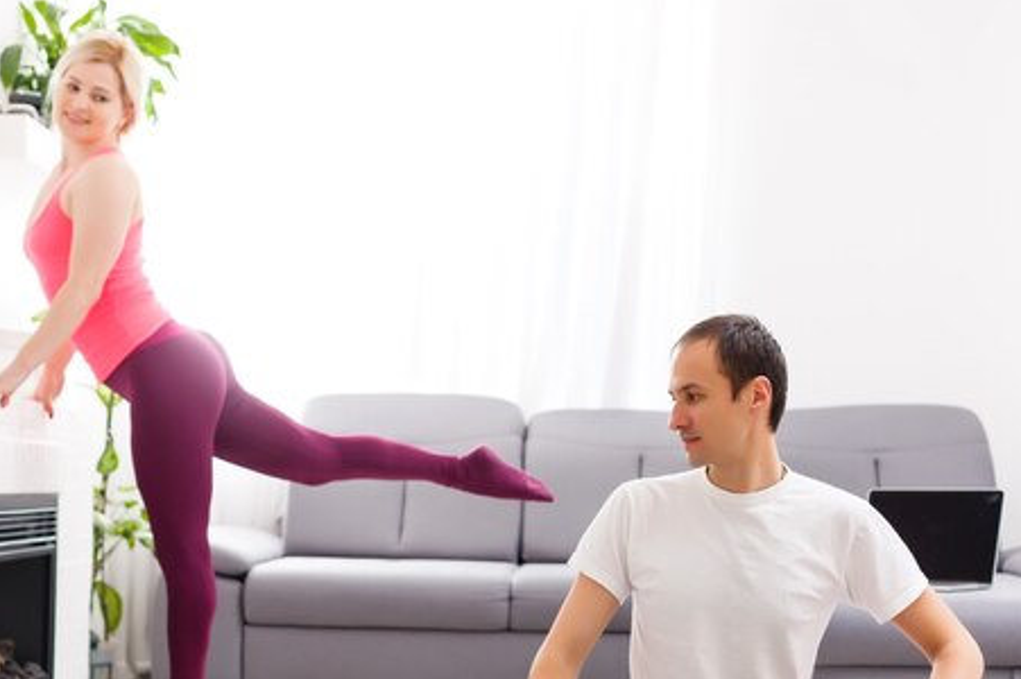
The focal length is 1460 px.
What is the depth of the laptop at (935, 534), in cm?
373.6
